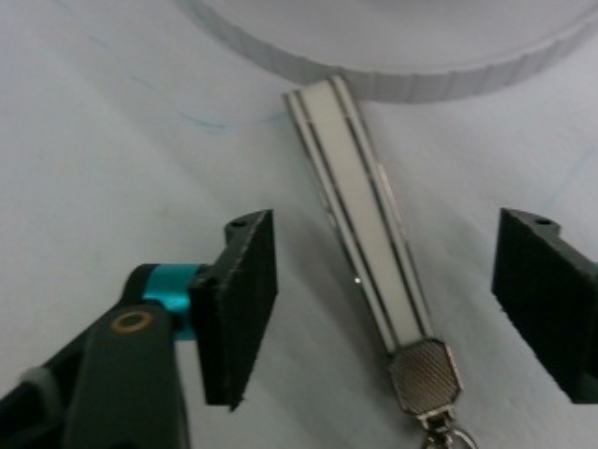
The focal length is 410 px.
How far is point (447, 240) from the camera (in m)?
0.117
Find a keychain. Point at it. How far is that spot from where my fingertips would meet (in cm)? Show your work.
Where the fingertips would meet: pixel (376, 254), depth ≈ 11.2 cm
Keychain: pixel (348, 171), depth ≈ 10.2 cm
Forward = object depth − fingertip depth = 10.2 − 11.2 = -1.0 cm
Right of the fingertips ≈ -0.8 cm
Down from the fingertips ≈ -2.2 cm
Total distance = √(forward² + right² + down²) = √((-1.0)² + (-0.8)² + (-2.2)²) = 2.5 cm
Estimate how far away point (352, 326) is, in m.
0.113
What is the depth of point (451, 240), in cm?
11.7
